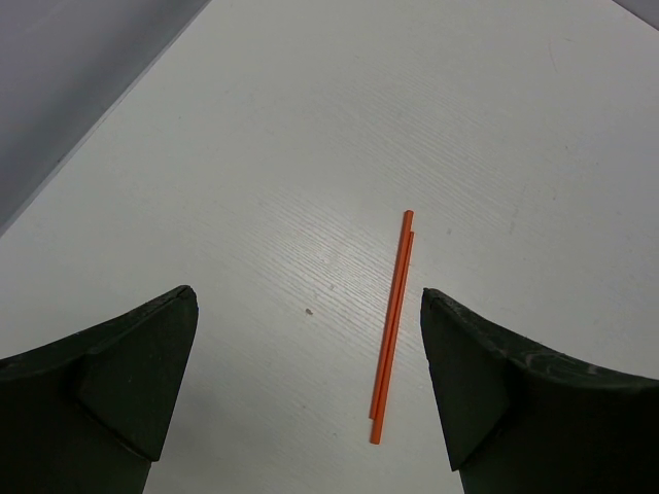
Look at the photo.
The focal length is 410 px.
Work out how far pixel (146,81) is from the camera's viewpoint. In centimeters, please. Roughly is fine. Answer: 38
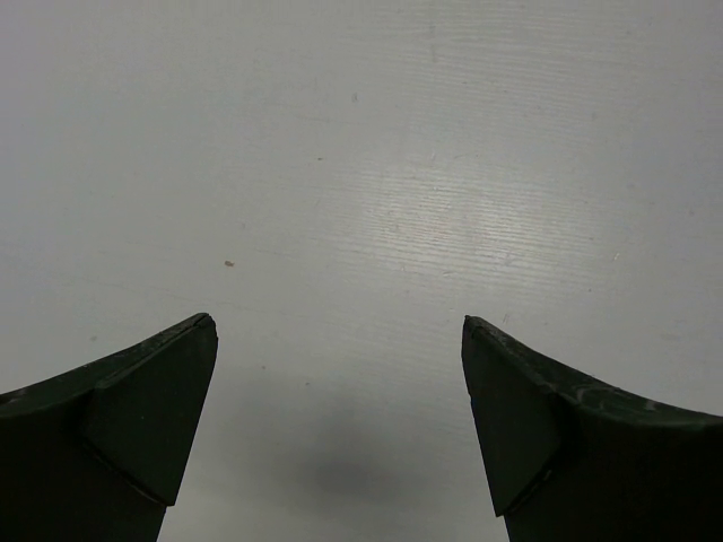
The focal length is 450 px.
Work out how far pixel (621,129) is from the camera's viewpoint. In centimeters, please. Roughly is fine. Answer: 30
